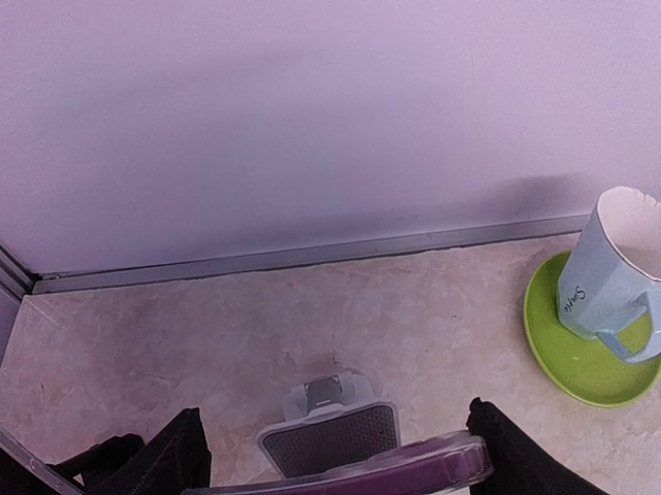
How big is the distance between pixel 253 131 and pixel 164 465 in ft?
0.757

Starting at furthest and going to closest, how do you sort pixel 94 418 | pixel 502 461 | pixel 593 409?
pixel 94 418 > pixel 593 409 > pixel 502 461

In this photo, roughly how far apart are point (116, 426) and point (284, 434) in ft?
0.673

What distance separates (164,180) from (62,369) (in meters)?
0.221

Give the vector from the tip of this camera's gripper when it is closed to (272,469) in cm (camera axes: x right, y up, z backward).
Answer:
(-4.4, -10.8, -13.1)

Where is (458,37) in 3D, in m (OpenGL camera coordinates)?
(0.082, 0.138, -0.201)

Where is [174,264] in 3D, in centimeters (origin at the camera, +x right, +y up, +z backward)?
(-16.8, -1.8, -36.5)

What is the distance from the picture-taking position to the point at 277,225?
335 millimetres

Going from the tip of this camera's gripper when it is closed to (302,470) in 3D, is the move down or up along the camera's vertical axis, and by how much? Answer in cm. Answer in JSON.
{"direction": "down", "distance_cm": 6.1}

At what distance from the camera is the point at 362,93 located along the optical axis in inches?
9.20

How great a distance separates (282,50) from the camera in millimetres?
205

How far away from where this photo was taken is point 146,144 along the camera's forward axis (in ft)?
0.821

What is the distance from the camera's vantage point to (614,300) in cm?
18.9

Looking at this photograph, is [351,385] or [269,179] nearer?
[351,385]

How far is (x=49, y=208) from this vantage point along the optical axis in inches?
11.46

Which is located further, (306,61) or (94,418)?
(94,418)

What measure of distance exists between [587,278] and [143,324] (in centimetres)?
37.2

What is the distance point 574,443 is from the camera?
0.672 ft

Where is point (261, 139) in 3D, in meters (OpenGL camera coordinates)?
(-0.052, 0.080, -0.259)

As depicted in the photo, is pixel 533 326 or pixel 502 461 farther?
pixel 533 326

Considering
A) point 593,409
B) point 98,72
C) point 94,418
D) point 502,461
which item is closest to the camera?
point 502,461

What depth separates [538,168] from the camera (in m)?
0.292

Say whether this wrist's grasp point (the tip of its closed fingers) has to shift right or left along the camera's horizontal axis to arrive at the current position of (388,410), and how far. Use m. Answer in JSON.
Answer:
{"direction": "right", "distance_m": 0.024}

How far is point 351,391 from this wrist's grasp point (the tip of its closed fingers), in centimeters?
17.0

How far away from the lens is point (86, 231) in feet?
1.058

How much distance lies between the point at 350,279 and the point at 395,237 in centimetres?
6.4

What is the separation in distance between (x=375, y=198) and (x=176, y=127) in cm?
17.5
